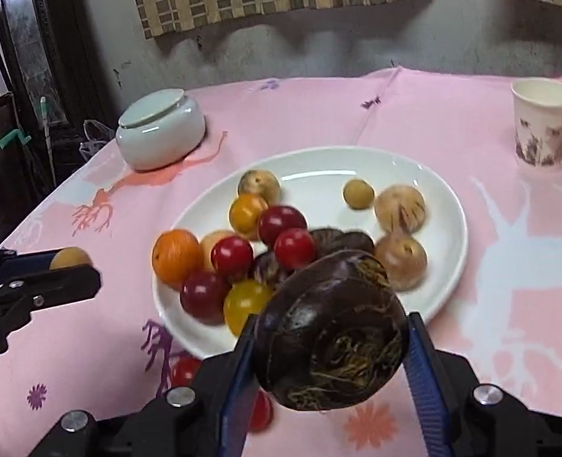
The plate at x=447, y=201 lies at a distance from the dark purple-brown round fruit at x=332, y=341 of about 23 centimetres.
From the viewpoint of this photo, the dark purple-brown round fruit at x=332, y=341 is 10 centimetres away.
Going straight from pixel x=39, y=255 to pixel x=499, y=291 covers 30 centimetres.
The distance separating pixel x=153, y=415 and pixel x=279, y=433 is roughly 17 centimetres.
